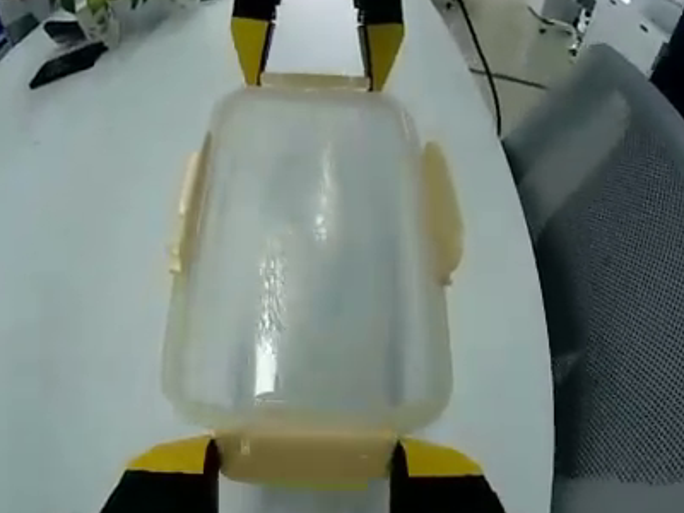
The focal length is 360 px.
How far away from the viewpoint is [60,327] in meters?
0.238

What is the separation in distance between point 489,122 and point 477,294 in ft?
0.750

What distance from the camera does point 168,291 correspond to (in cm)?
26.2

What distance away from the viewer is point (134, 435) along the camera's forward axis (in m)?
0.204

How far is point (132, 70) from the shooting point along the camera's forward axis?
1.425ft

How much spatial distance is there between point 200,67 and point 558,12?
12.036 ft

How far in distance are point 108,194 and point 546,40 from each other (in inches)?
133.25

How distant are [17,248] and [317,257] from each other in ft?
1.109

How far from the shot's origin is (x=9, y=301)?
0.245 meters

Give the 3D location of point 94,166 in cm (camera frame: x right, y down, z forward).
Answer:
(-27.5, -10.6, 33.0)

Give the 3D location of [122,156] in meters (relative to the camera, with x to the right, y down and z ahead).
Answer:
(-0.240, -0.115, 0.337)

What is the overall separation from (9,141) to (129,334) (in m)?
0.458

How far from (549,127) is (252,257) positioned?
31.8 centimetres

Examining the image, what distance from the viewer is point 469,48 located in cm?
202.7

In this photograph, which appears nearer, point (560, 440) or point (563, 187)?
point (560, 440)

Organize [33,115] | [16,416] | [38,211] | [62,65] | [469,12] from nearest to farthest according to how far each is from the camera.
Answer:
[16,416] < [38,211] < [33,115] < [62,65] < [469,12]

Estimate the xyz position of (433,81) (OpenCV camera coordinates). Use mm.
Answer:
(121, -225, 417)

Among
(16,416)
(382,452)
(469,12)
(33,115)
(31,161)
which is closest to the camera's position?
(382,452)

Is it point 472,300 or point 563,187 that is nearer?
point 472,300

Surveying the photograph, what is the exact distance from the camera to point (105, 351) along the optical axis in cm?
23.3

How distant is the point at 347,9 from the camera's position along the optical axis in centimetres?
53.2

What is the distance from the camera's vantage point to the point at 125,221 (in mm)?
294

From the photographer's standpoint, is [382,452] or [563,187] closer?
[382,452]
